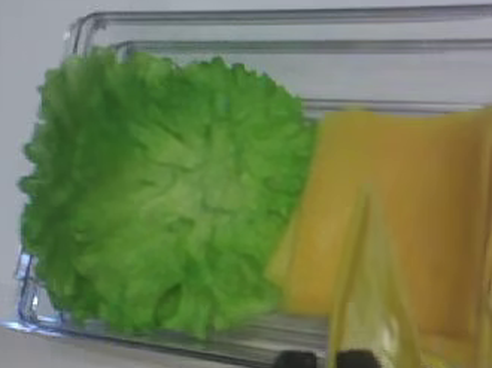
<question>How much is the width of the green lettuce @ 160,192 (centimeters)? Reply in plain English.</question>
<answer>I'd put it at 10.0 cm.</answer>
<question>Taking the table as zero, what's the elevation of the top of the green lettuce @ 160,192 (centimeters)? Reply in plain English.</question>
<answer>Its top is 8.3 cm up.</answer>
